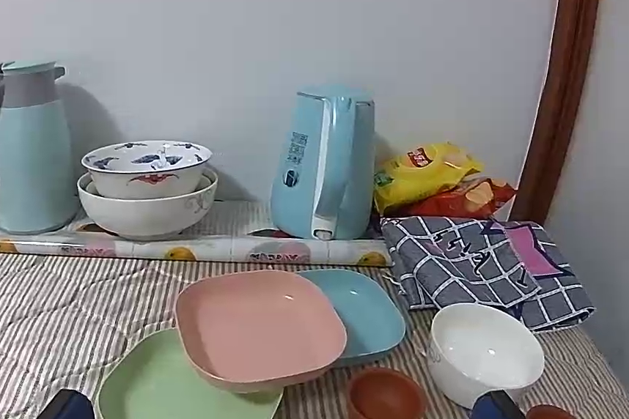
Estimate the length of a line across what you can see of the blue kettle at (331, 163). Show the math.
Actual size ~ 12.9 cm
Opposite edges: (279, 159), (373, 167)
Apparent size = sqrt((373 - 279)**2 + (167 - 159)**2) = 94 px
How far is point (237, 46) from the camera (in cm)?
61.0
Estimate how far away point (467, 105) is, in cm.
69.8
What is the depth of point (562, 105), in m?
0.66
